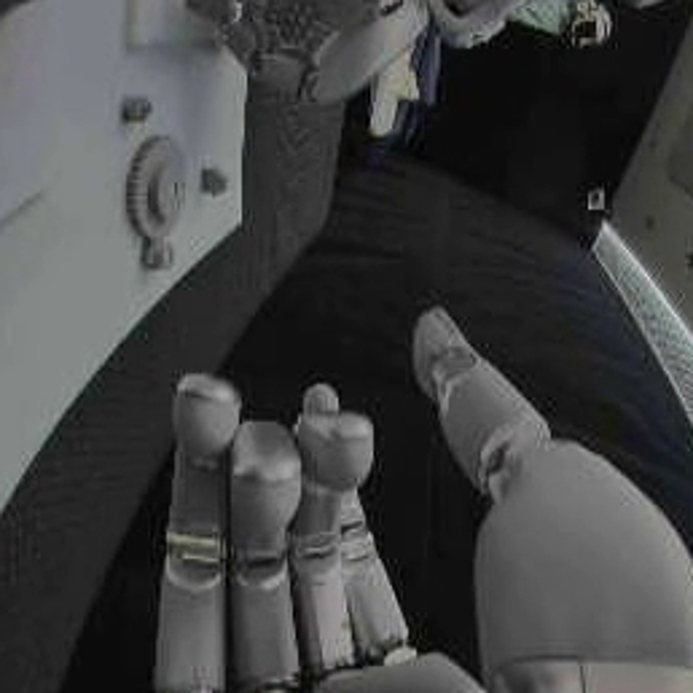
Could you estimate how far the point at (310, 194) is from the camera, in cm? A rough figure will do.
69 cm
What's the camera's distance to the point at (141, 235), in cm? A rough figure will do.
26 cm
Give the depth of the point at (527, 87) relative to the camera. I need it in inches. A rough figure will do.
97 in
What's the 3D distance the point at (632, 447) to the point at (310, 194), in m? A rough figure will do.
1.38 m
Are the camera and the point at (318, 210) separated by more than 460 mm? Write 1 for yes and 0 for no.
1
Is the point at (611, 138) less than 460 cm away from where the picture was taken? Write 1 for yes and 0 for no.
1
